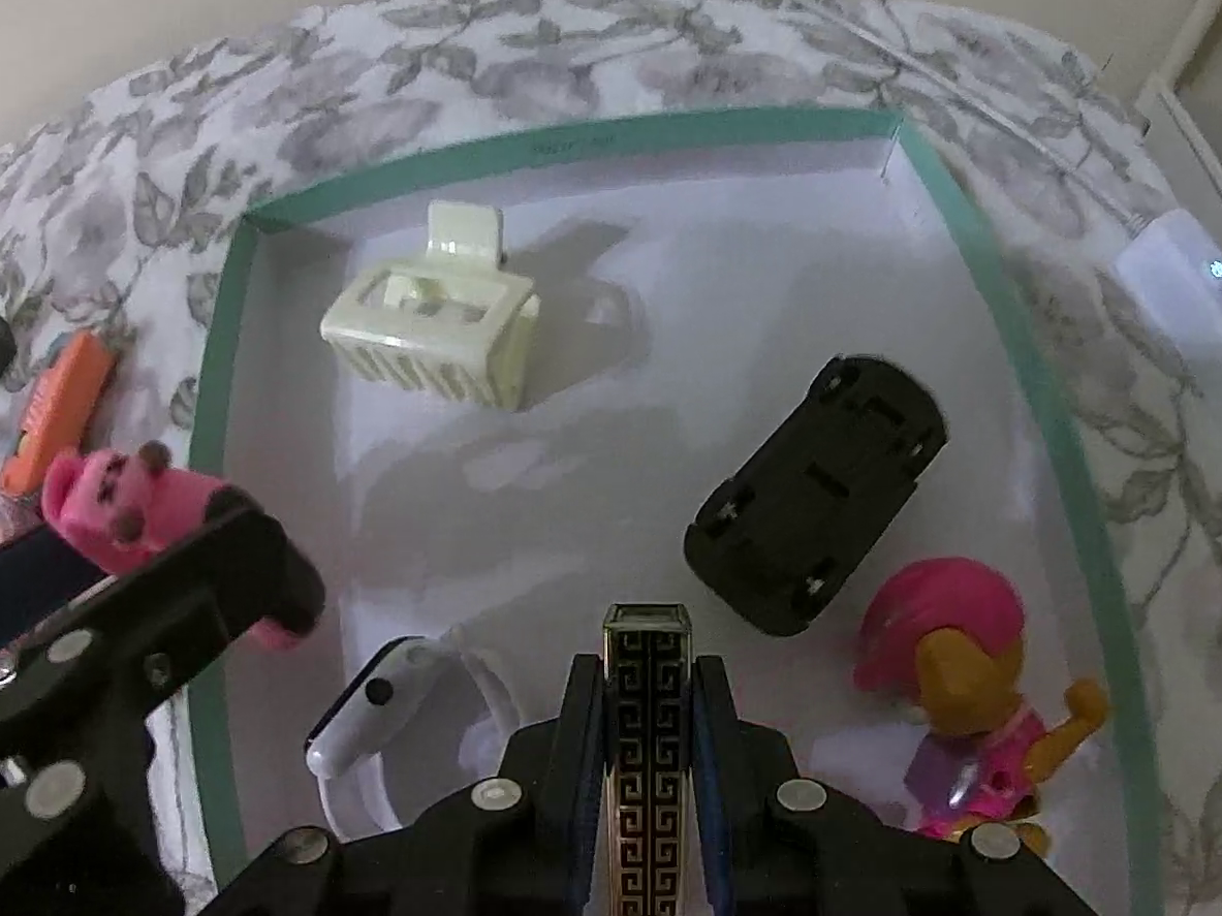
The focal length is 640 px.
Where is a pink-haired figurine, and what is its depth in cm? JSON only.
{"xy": [940, 634], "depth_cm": 11.9}
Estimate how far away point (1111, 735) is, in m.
0.132
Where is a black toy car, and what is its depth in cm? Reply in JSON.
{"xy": [780, 536], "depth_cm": 13.7}
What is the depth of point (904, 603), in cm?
13.0
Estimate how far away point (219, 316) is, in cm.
15.8
